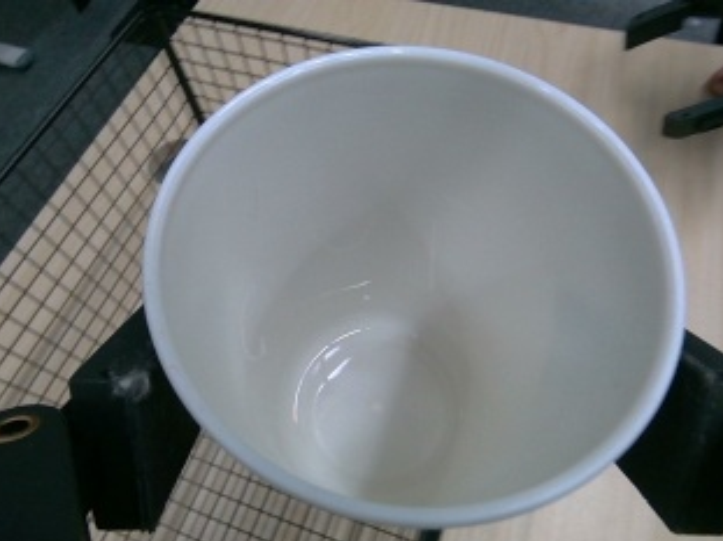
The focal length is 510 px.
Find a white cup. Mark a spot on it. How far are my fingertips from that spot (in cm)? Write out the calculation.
Where the fingertips would meet: at (390, 307), depth ≈ 11.2 cm
White cup: at (410, 291), depth ≈ 12.1 cm
Ahead = object depth - fingertip depth = 12.1 - 11.2 = 0.9 cm
Right of the fingertips ≈ 0.6 cm
Down from the fingertips ≈ -0.3 cm
Straight-line distance = √(ahead² + right² + down²) = √(0.9² + 0.6² + (-0.3)²) = 1.1 cm
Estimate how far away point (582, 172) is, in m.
0.068
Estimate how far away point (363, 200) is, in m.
0.093
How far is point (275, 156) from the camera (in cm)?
7.5
